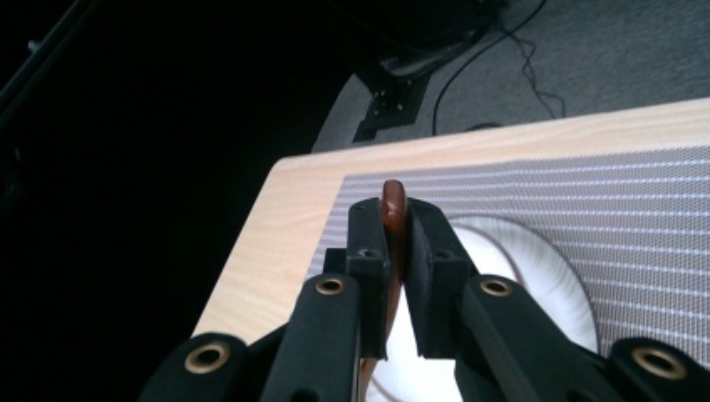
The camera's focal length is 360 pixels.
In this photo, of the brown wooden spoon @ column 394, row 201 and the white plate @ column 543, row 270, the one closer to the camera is the brown wooden spoon.
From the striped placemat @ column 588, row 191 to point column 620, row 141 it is 1.8 inches.
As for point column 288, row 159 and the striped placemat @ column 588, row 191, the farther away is point column 288, row 159.
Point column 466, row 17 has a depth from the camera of 54.6 inches.
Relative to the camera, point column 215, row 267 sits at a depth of 44.6 inches.
